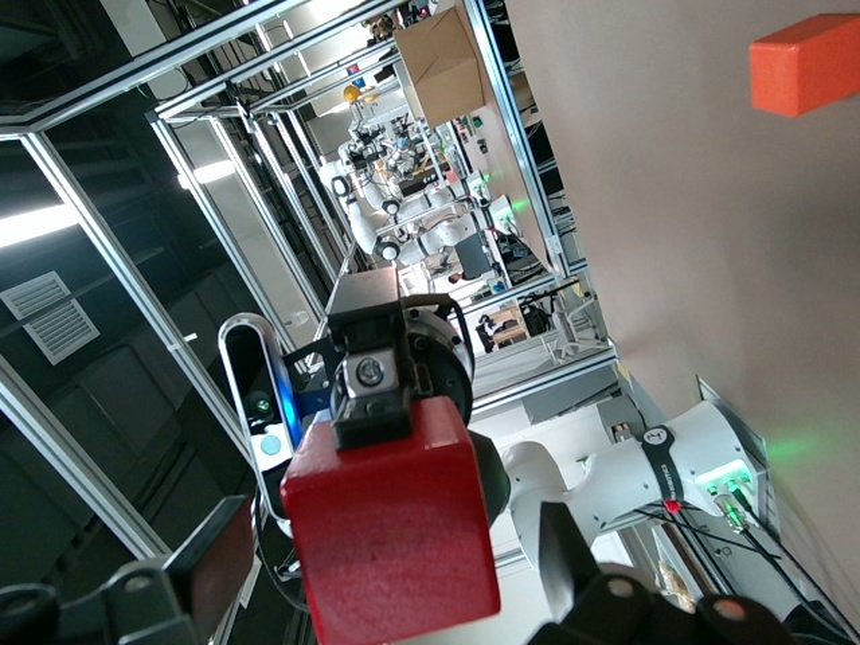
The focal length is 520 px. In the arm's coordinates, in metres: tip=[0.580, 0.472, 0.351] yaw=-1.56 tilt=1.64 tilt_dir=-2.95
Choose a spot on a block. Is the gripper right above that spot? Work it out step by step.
Block: pixel (390, 539)
Going straight down, the gripper lands at: (423, 505)
Error right in the image ≈ 0.003 m
Error up in the image ≈ 0.006 m (measured in the arm's xy plane; from this camera angle, the point appears below the landing spot)
Image right, in the arm's axes = (cos(yaw), sin(yaw)) = (cos(-1.56), sin(-1.56)) = (0.011, -1.000)
Image up, in the arm's axes = (-sin(yaw), cos(yaw)) = (1.000, 0.011)
Move = error right × image right + error up × image up = 0.003 × (0.011, -1.000) + 0.006 × (1.000, 0.011) = (0.006, -0.003) m
Target = tip + move = (0.580, 0.472) + (0.006, -0.003) = (0.586, 0.469) m
Length of the move = √(0.006² + (-0.003)²) = 0.007 m
Lined up (within 0.02 m)? 0.007 < 0.02, so yes
